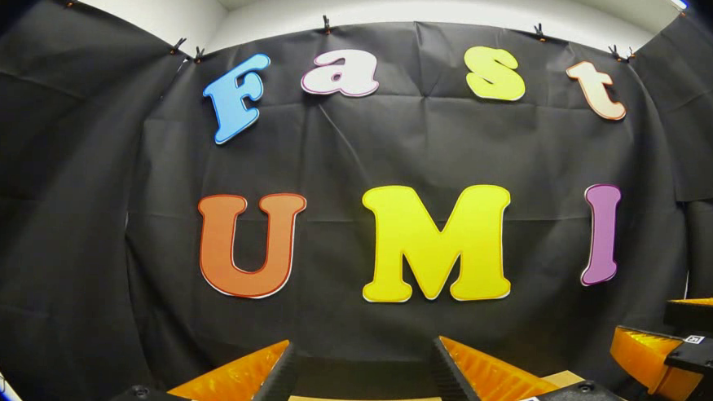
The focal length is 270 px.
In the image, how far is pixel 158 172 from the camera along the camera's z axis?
22.46 inches

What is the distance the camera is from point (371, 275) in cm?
51.5

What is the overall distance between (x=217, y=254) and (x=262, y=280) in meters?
0.138

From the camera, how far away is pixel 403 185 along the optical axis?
0.553 metres

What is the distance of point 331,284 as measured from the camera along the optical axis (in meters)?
0.518

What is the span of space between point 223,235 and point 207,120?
372mm

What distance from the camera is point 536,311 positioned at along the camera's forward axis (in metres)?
0.458

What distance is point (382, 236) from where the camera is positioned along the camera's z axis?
1.721 ft

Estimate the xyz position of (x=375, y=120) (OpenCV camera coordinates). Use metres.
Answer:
(0.043, -0.219, 0.596)

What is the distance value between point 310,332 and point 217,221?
1.200 ft

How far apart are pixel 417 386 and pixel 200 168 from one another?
83.0 cm

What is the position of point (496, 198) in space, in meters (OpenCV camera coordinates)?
(0.310, -0.011, 0.520)

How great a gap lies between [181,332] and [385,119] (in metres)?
0.828

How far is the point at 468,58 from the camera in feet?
2.021

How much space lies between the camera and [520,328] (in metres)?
0.453

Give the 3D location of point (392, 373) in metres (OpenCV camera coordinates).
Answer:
(0.077, 0.446, 0.467)

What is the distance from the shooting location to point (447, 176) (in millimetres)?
548

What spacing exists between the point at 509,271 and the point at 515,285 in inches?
1.72
